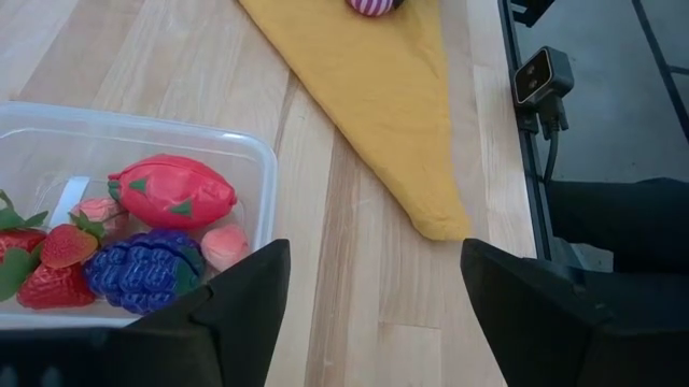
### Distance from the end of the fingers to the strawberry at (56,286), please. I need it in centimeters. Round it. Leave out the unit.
19

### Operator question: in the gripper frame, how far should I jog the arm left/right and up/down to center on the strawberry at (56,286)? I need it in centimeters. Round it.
left 17 / down 5

